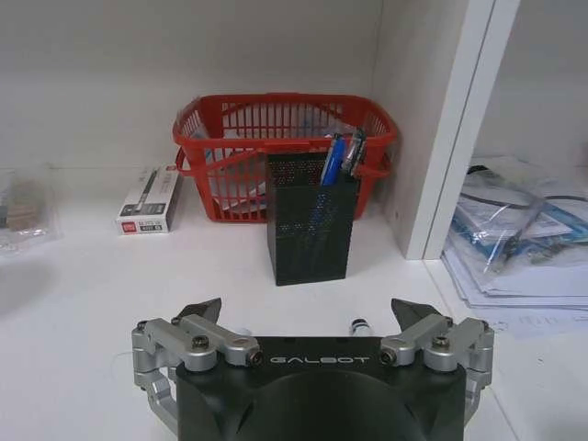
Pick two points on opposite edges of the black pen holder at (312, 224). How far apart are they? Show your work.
Physical span ≈ 12.8 cm
Opposite edges: (312, 153), (312, 281)
Span in the image = 281 - 153 = 128 px
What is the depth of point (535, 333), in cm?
31.0
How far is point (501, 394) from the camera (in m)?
0.265
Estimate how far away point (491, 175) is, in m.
0.487
